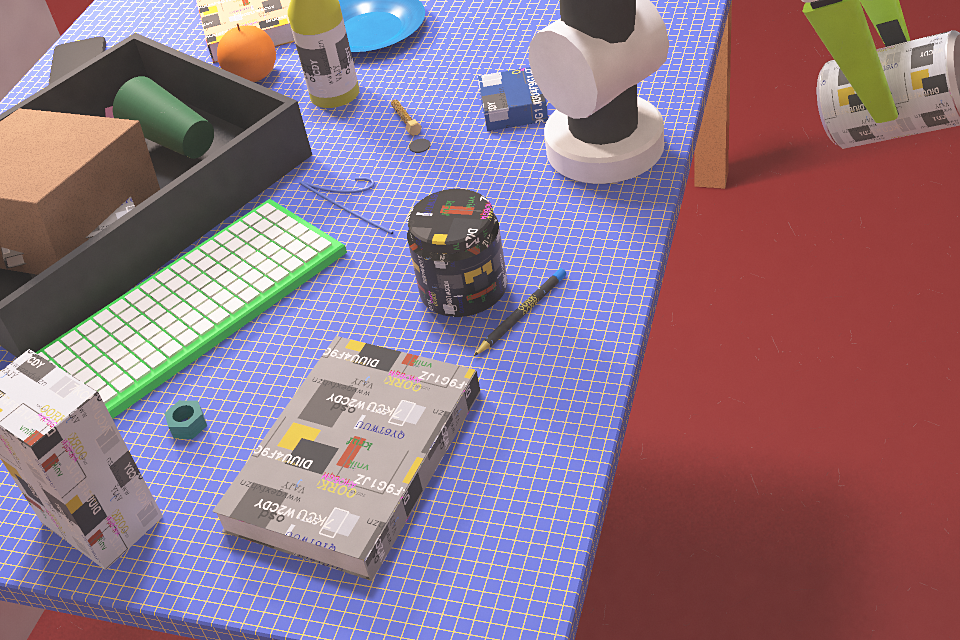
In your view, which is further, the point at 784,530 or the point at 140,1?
the point at 784,530

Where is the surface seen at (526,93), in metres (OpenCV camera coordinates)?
(0.053, -0.260, 1.370)

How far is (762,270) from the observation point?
2488mm

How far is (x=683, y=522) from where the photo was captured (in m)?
2.067

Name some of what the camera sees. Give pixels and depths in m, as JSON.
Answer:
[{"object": "keyboard", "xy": [192, 304], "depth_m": 1.198}, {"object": "box", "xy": [71, 460], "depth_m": 0.921}]

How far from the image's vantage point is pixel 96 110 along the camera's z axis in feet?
4.859

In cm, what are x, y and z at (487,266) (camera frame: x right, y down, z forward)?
(0.7, -5.0, 112.2)

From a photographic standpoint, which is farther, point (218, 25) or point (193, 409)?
point (218, 25)

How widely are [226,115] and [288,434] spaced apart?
1.809 ft

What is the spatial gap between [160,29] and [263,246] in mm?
551

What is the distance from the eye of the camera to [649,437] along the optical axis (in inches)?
87.00

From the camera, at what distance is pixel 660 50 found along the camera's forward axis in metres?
1.222

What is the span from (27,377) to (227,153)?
42.0 centimetres

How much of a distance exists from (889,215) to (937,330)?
0.351m

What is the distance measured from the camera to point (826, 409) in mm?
2204

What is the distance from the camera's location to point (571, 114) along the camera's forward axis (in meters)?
1.237

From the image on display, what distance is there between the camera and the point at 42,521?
1.034 meters

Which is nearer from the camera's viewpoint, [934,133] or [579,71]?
[579,71]
